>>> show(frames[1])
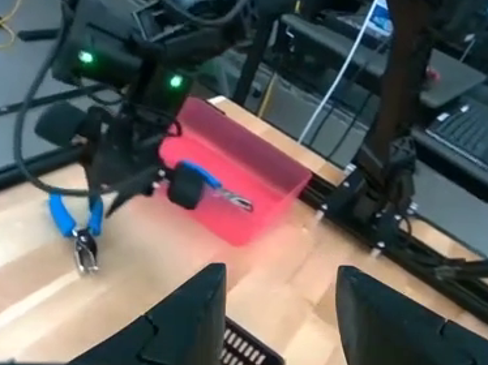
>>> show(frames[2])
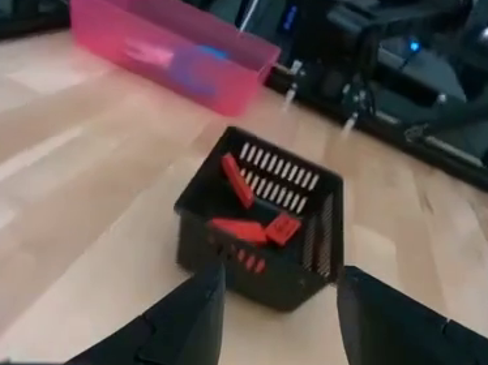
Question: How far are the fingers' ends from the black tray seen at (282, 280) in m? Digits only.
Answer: 0.161

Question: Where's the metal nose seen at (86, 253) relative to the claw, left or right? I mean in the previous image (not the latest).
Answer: left

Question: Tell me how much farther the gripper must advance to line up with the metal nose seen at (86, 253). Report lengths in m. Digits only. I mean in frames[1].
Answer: 0.336

